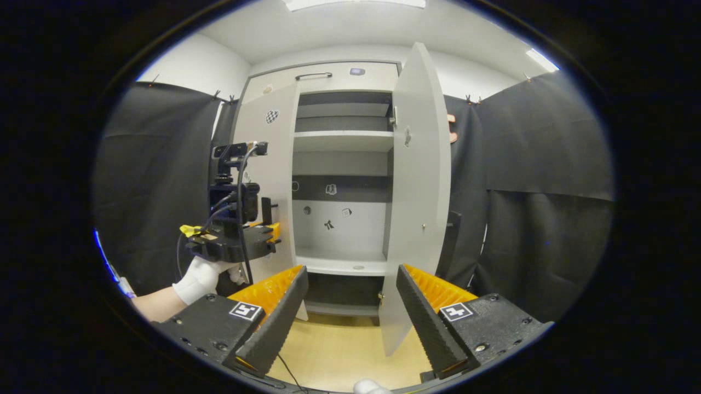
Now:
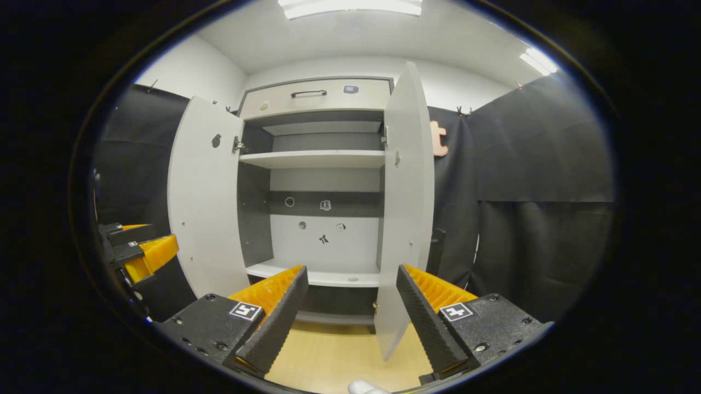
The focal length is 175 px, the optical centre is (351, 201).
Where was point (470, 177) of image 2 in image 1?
[479, 165]
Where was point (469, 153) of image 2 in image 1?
[479, 141]
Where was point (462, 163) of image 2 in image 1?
[471, 151]
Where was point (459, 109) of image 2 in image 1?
[468, 97]
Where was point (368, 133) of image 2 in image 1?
[376, 116]
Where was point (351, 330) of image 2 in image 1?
[354, 321]
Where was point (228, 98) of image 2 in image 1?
[232, 86]
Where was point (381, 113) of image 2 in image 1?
[389, 94]
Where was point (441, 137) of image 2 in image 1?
[450, 123]
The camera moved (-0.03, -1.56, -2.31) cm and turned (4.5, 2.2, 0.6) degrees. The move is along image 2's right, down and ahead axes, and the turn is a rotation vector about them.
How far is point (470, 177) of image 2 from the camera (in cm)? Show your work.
In image 1: (479, 165)
Lens distortion: too large to triangulate
Depth by eye ≈ 98.2 cm
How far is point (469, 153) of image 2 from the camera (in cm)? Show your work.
In image 1: (479, 141)
Lens distortion: too large to triangulate
Depth by eye ≈ 98.5 cm
